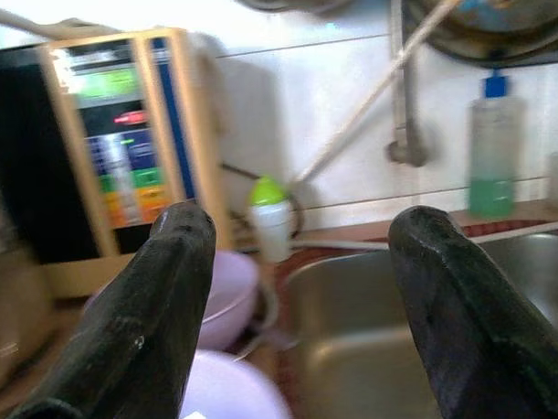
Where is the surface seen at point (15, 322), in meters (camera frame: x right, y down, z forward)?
(-0.235, 0.101, 0.325)

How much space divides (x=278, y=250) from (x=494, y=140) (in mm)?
339

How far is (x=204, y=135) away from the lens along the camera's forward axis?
406mm

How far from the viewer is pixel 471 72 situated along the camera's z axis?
1.765 feet

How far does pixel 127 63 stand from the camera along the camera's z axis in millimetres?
357

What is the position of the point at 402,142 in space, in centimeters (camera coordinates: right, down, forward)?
(17.0, -9.3, 50.9)

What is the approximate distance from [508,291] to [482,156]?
1.747ft

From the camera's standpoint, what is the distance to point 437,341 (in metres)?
0.075

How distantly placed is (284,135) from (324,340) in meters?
0.299

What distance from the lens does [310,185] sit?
0.570 metres

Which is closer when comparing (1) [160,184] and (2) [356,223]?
(1) [160,184]

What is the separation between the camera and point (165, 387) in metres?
0.066

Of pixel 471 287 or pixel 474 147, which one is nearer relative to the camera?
pixel 471 287

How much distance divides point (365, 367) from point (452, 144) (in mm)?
354

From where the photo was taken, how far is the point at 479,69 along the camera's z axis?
536mm

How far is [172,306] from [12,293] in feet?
1.124

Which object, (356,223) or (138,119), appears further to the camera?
(356,223)

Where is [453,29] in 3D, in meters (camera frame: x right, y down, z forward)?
(0.227, -0.233, 0.477)

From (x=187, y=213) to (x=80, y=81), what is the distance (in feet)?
1.108

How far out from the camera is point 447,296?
71 millimetres

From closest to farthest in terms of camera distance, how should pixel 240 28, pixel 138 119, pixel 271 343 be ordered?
pixel 271 343
pixel 138 119
pixel 240 28

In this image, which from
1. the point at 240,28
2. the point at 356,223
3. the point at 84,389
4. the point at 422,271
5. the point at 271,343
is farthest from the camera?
the point at 356,223

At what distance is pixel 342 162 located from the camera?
1.847 feet
